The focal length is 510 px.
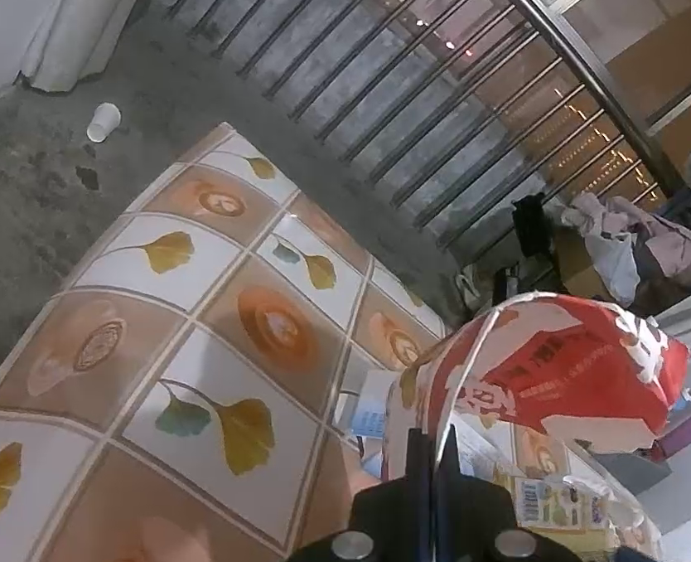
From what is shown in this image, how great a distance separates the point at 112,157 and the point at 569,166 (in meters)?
1.857

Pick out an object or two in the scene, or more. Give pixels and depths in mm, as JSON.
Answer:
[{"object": "paper cup", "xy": [102, 123], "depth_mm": 999}, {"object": "tiled table", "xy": [190, 394], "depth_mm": 218}]

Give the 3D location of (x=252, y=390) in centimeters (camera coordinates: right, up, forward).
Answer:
(-4.6, -5.2, 24.5)

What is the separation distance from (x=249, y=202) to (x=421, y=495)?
30.2cm

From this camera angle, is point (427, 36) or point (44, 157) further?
point (427, 36)

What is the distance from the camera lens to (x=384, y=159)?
210.9cm

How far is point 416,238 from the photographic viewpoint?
2.122 m

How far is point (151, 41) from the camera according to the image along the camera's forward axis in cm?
156.8

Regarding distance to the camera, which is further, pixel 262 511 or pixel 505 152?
pixel 505 152

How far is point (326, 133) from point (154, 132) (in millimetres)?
951

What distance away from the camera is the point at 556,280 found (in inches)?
59.97

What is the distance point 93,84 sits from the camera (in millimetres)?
1163

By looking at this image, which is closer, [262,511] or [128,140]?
[262,511]

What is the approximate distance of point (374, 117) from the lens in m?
2.035

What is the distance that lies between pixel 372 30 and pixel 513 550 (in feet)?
6.788

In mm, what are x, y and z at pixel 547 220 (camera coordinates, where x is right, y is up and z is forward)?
(720, 227, 1756)

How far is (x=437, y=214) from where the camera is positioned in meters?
2.208

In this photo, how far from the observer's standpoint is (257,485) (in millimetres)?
207
